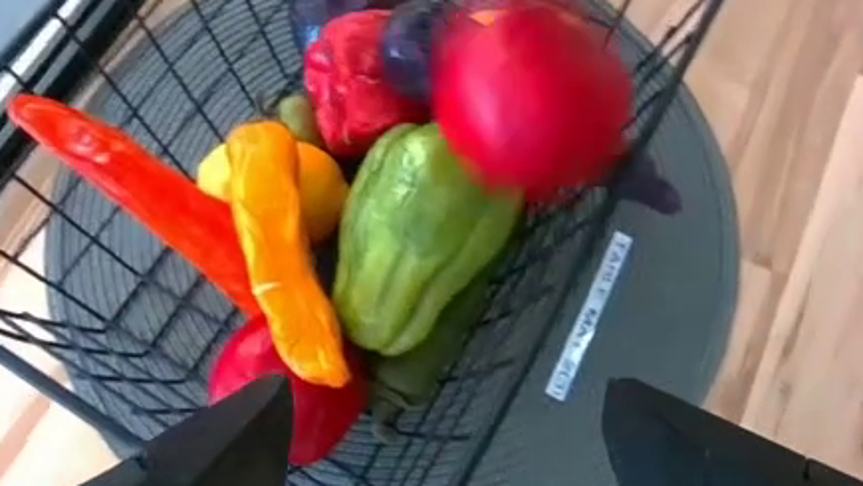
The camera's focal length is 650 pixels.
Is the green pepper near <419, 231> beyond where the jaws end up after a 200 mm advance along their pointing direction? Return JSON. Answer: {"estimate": false}
